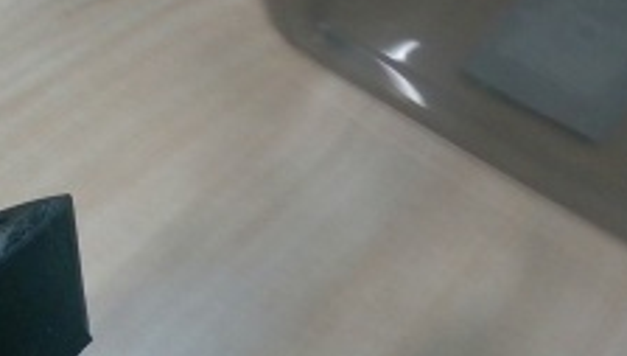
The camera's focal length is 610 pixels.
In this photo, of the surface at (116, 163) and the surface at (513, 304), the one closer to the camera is the surface at (513, 304).
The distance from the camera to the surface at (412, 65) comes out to twenty-one centimetres.
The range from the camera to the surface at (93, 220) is nineteen centimetres.
